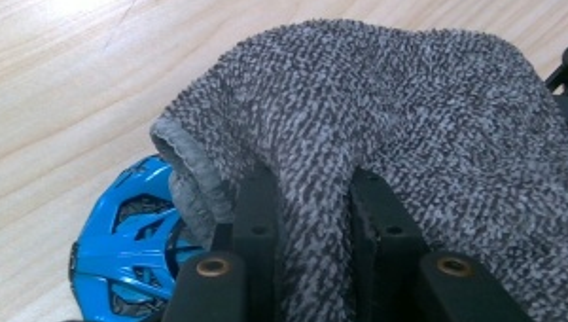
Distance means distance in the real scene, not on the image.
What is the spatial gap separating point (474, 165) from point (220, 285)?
6.7 cm

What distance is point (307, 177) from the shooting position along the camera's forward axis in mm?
86

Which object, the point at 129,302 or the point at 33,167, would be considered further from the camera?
the point at 33,167

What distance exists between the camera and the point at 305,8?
20.9 centimetres

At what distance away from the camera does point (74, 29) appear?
0.179 metres

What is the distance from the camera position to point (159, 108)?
170mm

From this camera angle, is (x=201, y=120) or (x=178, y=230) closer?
(x=201, y=120)

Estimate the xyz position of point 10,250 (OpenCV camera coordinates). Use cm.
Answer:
(-9.4, 3.1, 13.6)

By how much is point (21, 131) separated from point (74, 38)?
4.8 centimetres

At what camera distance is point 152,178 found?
13.4cm

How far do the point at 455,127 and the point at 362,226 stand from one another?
4.3cm

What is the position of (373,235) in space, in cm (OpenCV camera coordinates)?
(1.6, 1.3, 7.2)

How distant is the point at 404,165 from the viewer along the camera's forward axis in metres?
0.096

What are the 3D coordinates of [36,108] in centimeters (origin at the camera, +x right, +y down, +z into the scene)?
(-9.8, -2.1, 16.0)

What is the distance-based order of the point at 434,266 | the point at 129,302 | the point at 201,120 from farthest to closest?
the point at 129,302, the point at 201,120, the point at 434,266

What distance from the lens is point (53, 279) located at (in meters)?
0.135

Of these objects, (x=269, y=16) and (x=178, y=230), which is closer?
(x=178, y=230)

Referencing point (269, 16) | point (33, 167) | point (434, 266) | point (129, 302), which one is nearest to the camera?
point (434, 266)

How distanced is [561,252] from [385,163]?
0.042 m

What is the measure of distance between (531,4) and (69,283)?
10.76 inches

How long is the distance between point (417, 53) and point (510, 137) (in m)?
0.033

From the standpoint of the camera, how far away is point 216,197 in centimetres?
9.6

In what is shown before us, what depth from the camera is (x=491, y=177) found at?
0.316 ft
